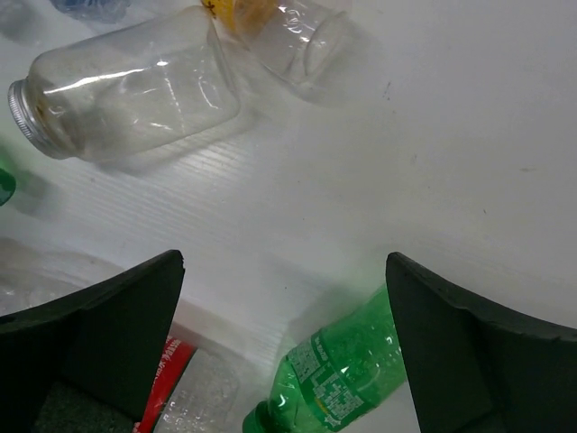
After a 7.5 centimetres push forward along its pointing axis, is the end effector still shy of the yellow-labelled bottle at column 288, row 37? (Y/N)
Y.
